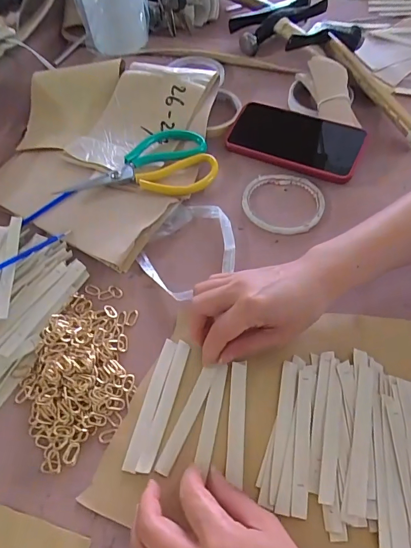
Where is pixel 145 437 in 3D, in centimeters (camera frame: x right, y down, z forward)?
(-5.2, 14.0, 32.9)

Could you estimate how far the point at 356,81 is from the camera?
52.4cm

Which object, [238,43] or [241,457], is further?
[238,43]

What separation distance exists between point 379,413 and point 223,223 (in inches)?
9.47

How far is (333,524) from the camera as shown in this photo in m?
0.292

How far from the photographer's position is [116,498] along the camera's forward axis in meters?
0.311

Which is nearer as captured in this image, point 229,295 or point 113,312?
point 229,295

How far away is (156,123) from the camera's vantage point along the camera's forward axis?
0.524 m

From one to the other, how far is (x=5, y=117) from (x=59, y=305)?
1.073 feet

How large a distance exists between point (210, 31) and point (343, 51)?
8.99 inches

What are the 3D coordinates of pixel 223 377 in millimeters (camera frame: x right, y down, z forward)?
(17, 96, 357)

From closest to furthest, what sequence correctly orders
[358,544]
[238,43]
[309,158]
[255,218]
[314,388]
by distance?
1. [358,544]
2. [314,388]
3. [255,218]
4. [238,43]
5. [309,158]

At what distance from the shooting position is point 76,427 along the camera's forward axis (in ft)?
1.100

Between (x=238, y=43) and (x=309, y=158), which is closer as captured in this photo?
(x=238, y=43)

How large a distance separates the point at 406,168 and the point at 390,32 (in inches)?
11.31

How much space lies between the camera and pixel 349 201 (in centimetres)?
45.1

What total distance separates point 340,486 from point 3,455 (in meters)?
0.283

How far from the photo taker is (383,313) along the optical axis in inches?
14.86

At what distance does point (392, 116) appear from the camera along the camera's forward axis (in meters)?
0.487

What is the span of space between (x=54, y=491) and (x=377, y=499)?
258 mm

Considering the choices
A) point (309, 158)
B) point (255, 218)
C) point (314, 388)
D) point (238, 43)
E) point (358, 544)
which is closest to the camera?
point (358, 544)

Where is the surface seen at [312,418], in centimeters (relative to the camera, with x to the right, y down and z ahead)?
(9.3, 12.5, 33.2)

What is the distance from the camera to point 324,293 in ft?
1.087
